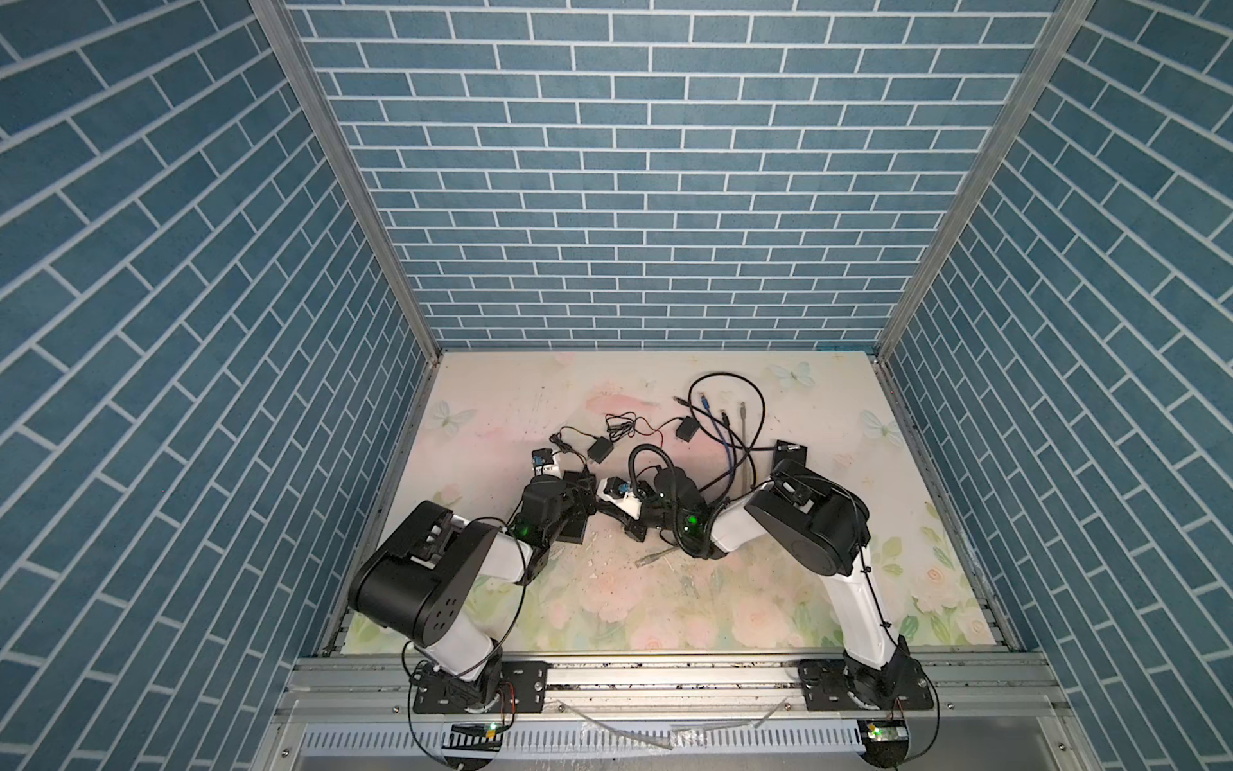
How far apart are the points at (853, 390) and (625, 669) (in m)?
0.826
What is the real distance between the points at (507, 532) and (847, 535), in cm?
50.0
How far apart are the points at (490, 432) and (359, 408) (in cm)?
26.4
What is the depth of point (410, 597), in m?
0.453
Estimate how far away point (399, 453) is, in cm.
110.2
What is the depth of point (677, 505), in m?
0.777
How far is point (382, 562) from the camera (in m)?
0.477
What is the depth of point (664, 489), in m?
0.782
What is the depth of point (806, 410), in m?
1.132
